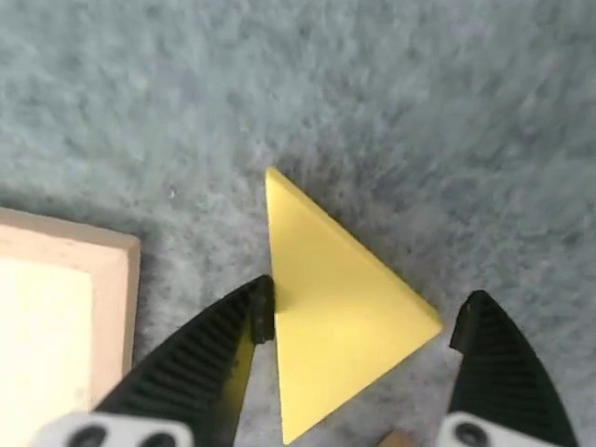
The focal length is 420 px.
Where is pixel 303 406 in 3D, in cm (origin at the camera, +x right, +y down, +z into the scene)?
(-0.1, 5.8, 13.4)

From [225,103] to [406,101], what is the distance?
4.6 cm

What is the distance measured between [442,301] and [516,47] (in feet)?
0.24

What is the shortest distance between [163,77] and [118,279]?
2.18 inches

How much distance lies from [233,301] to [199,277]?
23mm

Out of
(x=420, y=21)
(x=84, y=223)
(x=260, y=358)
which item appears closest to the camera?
(x=420, y=21)

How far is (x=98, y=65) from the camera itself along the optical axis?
10.4 cm

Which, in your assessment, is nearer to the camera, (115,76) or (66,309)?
(115,76)

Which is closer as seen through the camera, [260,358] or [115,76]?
[115,76]

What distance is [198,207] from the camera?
0.12 m

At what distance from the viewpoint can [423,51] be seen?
102 mm

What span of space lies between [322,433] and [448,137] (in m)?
0.11

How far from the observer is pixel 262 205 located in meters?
0.12

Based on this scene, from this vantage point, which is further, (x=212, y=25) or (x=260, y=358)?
(x=260, y=358)

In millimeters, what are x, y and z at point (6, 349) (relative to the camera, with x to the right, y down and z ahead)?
(-98, 41, 136)

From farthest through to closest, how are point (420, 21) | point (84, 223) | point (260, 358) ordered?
1. point (260, 358)
2. point (84, 223)
3. point (420, 21)

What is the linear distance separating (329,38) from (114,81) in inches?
2.14

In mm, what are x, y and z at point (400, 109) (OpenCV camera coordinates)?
(24, -29, 107)

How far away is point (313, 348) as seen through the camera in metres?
0.12

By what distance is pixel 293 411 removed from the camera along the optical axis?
13.6 centimetres

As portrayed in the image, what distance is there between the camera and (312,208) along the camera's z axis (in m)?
0.11

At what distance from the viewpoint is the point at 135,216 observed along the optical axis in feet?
0.39

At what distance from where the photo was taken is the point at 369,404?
0.489 feet
